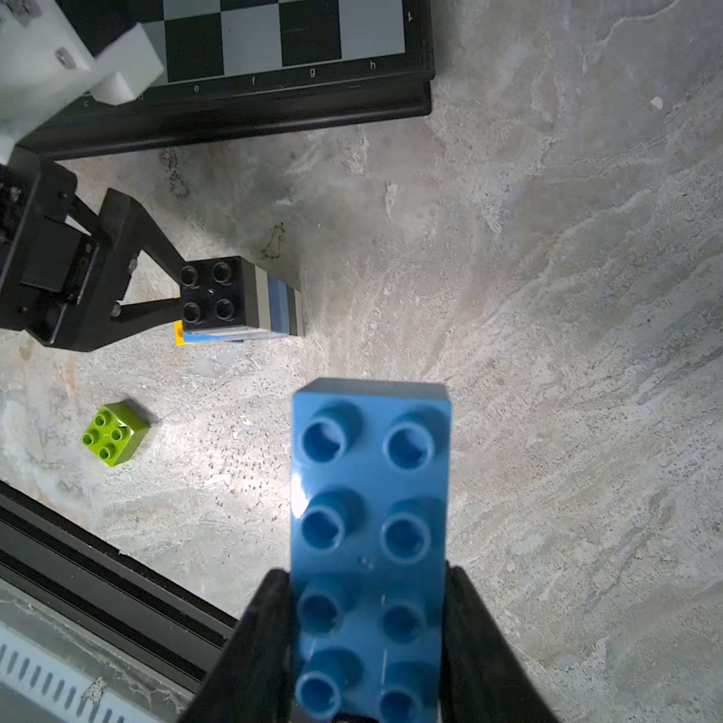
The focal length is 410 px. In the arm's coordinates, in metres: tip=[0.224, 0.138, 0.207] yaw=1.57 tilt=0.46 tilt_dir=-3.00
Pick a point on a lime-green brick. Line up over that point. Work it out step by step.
Lime-green brick: at (116, 430)
Going straight down, the gripper lands at: (361, 588)
Gap right in the image: about -0.195 m
Gap up in the image: about -0.004 m
Image right, in the arm's axes = (cos(yaw), sin(yaw)) = (cos(1.57), sin(1.57)) = (0.001, 1.000)
Image up, in the arm's axes = (-sin(yaw), cos(yaw)) = (-1.000, 0.001)
Move = gap right * image right + gap up * image up = -0.195 * (0.001, 1.000) + (-0.004) * (-1.000, 0.001) = (0.004, -0.195) m
Goal = tip + move = (0.224, 0.138) + (0.004, -0.195) = (0.228, -0.057) m
Length of the move = sqrt(0.004^2 + (-0.195)^2) = 0.195 m
Lined up before the move (within 0.02 m)? 0.195 >= 0.02, so no
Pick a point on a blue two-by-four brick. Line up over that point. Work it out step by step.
Blue two-by-four brick: at (369, 430)
Going straight down, the gripper lands at: (361, 588)
Gap right in the image: about 0.003 m
Gap up in the image: about 0.038 m
Image right, in the arm's axes = (cos(yaw), sin(yaw)) = (cos(1.57), sin(1.57)) = (0.001, 1.000)
Image up, in the arm's axes = (-sin(yaw), cos(yaw)) = (-1.000, 0.001)
Move = gap right * image right + gap up * image up = 0.003 * (0.001, 1.000) + 0.038 * (-1.000, 0.001) = (-0.038, 0.003) m
Goal = tip + move = (0.224, 0.138) + (-0.038, 0.003) = (0.186, 0.141) m
Length of the move = sqrt((-0.038)^2 + 0.003^2) = 0.038 m
Lined up before the move (within 0.02 m)? 0.038 >= 0.02, so no
